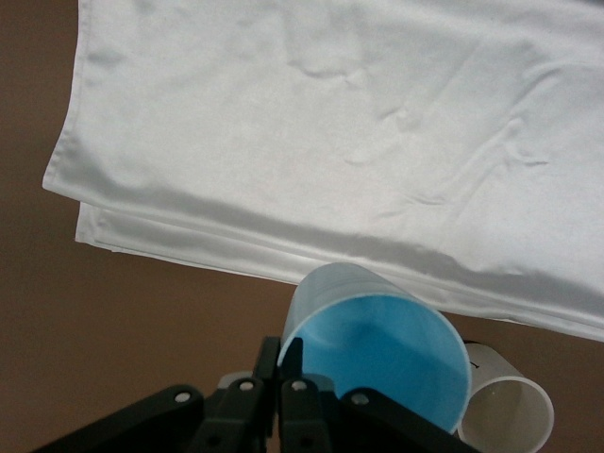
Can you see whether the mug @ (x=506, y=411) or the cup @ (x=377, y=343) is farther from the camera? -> The mug.
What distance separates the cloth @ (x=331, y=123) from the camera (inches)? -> 15.6 inches.
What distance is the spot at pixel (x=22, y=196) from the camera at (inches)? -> 16.3 inches.
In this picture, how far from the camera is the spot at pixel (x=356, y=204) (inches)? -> 16.0 inches.
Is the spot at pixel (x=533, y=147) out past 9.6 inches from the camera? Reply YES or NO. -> YES.
